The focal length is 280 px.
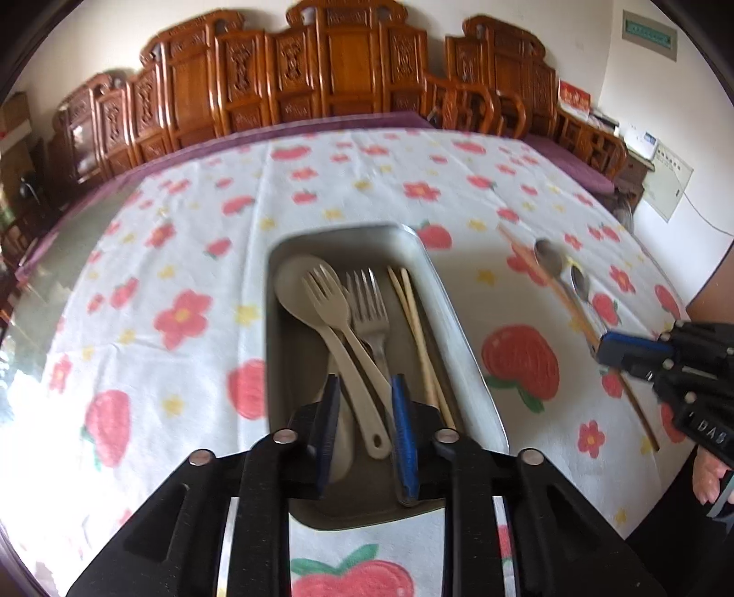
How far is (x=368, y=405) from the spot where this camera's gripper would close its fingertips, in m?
0.048

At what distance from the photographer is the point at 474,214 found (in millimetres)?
342

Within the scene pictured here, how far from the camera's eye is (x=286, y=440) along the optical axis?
7.8cm

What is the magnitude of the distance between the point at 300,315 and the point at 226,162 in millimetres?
456

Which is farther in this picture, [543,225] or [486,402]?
[543,225]

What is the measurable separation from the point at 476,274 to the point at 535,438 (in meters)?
0.169

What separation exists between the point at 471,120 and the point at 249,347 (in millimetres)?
938

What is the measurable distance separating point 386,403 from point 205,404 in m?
0.138

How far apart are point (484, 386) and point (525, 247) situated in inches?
9.43

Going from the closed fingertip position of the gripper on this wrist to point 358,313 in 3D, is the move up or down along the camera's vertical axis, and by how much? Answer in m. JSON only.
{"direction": "up", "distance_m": 0.034}

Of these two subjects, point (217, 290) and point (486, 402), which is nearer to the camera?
point (486, 402)

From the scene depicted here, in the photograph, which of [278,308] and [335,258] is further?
[335,258]

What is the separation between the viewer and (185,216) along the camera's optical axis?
343 millimetres

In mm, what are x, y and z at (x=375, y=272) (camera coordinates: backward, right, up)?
(-265, 8, 38)

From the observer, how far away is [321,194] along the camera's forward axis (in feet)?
1.183

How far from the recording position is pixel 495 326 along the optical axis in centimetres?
23.4

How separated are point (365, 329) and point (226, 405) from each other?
0.124 meters

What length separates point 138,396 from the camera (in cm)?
18.2

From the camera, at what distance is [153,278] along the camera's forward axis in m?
0.267

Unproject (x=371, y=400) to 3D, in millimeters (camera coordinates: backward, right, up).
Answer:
(-174, 3, -56)

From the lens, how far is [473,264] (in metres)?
0.281

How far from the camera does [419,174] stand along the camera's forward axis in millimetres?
405

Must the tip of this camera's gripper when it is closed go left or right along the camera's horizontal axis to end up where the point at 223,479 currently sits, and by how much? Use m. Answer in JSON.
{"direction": "left", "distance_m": 0.043}

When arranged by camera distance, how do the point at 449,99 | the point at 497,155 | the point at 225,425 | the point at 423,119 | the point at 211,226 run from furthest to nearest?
the point at 423,119 → the point at 449,99 → the point at 497,155 → the point at 211,226 → the point at 225,425

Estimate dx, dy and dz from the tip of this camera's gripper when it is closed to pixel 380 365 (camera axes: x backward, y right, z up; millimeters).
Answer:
(-68, 10, -3)

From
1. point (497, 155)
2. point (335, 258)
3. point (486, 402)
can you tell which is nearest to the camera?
point (486, 402)

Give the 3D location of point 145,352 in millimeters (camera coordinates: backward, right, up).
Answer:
(-208, -213, -38)
